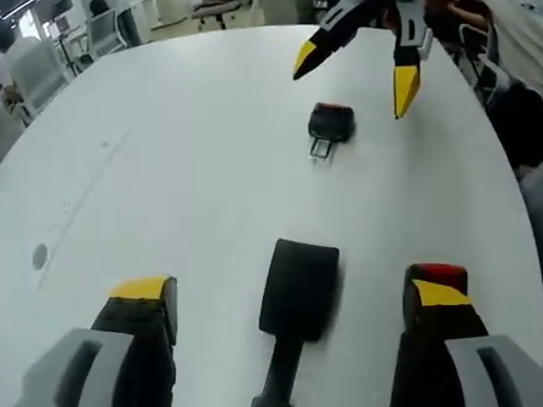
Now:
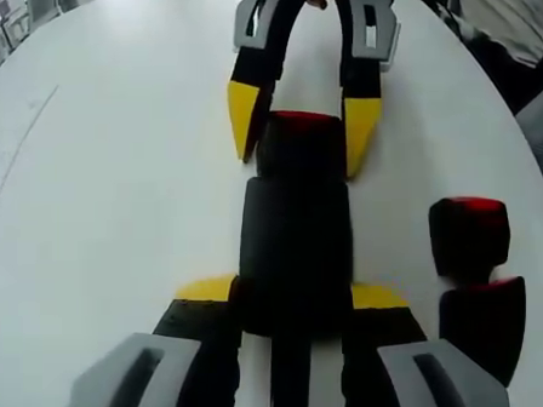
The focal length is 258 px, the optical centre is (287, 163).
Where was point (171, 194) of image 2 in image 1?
[225, 235]
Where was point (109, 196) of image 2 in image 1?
[179, 231]
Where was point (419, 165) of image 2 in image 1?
[411, 228]
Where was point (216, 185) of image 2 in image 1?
[257, 233]
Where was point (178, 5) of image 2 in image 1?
[234, 66]
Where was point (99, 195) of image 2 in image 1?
[171, 229]
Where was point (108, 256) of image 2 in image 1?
[174, 271]
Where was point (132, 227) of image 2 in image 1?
[195, 254]
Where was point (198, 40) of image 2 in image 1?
[251, 108]
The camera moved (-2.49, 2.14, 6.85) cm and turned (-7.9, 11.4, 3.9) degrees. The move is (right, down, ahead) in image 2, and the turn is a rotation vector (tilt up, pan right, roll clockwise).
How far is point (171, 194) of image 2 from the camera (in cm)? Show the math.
Same point in image 1: (225, 235)
Lens distortion: too large to triangulate
Depth ≈ 15.3 cm
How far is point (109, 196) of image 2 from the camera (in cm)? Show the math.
Same point in image 1: (179, 231)
Lens distortion: too large to triangulate
Depth ≈ 14.9 cm
